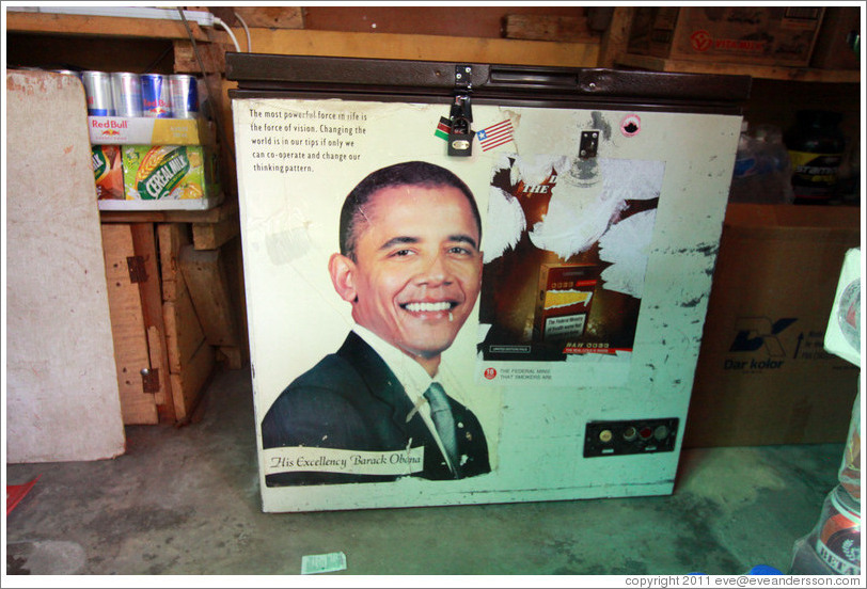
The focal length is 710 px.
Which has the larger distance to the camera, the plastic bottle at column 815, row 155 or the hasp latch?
The plastic bottle
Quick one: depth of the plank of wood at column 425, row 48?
About 5.9 feet
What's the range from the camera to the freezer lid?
About 3.9 feet
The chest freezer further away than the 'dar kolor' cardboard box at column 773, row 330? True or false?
False
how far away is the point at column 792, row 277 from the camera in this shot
About 5.0 feet
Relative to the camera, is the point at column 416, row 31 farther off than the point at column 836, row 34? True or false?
True
